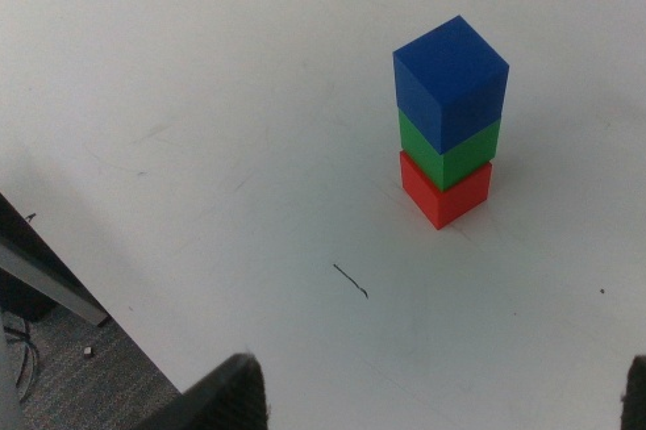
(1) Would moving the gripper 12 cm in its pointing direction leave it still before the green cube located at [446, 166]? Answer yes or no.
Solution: yes
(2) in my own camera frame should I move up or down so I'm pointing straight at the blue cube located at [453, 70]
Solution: up
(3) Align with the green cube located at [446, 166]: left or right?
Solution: right
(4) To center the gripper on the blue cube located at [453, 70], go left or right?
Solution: right
